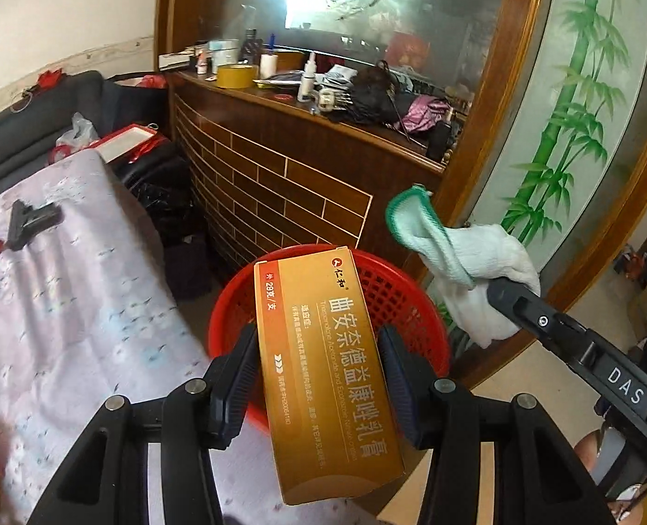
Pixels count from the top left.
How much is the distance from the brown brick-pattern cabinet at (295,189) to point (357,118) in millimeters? ~227 mm
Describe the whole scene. Black gripper jaws are around an orange box with Chinese writing, above a red plastic basket in an indoor room. A cluttered wooden cabinet stands behind it, next to a glass panel painted with green bamboo. A bed or table with a pale floral cover is on the left, and a white glove with a green cuff hangs near the gripper on the right.
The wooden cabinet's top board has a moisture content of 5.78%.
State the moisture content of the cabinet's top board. 5.78%
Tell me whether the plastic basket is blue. No, it's red.
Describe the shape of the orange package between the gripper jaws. It is a long rectangular box.
